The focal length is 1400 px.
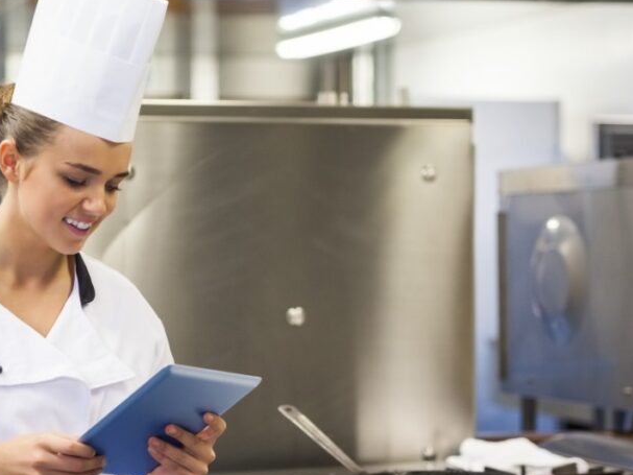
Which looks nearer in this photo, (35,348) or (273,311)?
(35,348)

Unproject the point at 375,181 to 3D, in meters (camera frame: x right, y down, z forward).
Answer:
(0.11, -0.10, 2.56)

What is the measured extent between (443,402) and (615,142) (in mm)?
1842

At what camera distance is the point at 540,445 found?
8.81 feet

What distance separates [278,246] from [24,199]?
98cm

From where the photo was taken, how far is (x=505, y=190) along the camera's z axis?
3447 millimetres

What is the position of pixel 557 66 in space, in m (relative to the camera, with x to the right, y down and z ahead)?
(1.22, -0.86, 7.13)

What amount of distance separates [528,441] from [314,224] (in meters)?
0.54

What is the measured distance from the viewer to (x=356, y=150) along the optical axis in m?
2.54

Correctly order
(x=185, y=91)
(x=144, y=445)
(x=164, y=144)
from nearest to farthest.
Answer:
1. (x=144, y=445)
2. (x=164, y=144)
3. (x=185, y=91)

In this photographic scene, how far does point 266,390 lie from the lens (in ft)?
8.17

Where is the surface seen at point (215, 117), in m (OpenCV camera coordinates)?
(-0.18, -0.21, 2.46)

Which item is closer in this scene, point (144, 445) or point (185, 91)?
point (144, 445)

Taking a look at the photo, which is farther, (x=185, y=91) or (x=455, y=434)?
(x=185, y=91)

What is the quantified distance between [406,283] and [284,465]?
0.40 meters

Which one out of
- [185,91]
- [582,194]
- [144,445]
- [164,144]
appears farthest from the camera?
[185,91]

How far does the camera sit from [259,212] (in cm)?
248

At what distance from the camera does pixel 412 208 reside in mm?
2597

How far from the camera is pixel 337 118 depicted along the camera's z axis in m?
2.52

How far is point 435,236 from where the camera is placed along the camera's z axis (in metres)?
2.61

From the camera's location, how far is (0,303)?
1610 millimetres

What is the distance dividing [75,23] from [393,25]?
6.77m

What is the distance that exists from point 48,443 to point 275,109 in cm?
115
